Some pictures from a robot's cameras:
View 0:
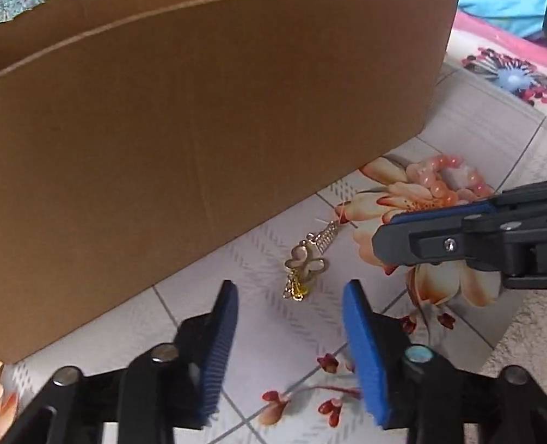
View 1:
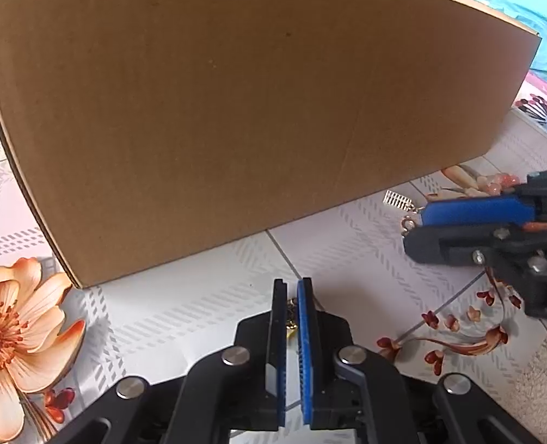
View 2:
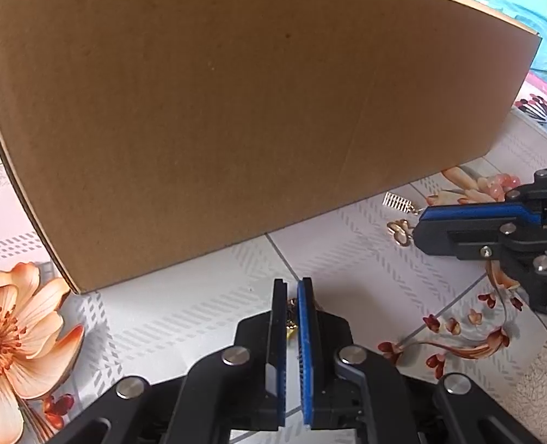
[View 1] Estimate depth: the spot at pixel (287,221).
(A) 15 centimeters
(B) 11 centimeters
(A)
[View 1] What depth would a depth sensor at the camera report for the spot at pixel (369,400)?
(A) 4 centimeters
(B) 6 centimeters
(B)
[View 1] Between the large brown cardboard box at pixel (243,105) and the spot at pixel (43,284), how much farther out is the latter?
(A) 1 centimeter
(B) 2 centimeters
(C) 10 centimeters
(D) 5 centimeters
(B)
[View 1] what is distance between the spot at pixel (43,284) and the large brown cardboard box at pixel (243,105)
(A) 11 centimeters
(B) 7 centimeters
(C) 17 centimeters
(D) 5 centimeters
(A)
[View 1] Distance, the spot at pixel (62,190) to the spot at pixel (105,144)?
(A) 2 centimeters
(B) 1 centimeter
(A)
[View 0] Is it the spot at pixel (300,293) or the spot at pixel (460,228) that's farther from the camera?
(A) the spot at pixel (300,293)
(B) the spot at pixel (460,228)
(A)
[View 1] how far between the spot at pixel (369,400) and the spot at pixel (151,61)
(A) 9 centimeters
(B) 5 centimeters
(A)
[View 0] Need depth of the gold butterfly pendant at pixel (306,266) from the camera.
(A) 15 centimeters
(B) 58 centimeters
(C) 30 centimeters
(A)
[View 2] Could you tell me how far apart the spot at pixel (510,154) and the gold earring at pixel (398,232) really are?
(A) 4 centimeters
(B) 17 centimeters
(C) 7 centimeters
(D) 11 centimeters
(B)
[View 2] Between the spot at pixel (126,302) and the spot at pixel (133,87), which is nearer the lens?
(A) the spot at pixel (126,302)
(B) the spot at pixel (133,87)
(B)
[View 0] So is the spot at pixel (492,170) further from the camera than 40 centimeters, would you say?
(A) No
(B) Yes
(A)
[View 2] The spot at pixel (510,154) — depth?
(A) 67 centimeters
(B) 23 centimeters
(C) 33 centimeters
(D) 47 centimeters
(B)
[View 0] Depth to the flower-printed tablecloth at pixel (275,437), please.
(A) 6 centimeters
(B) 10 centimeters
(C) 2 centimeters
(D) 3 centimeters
(B)
